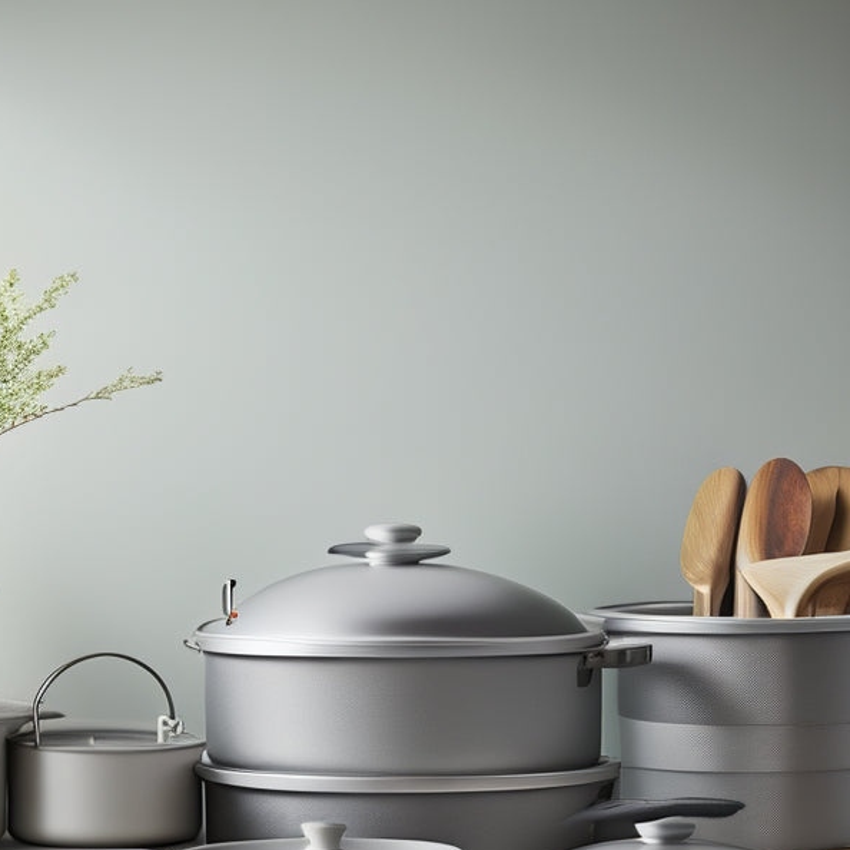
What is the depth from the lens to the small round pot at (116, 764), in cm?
226.3
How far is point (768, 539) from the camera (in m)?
2.363
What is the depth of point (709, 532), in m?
2.387
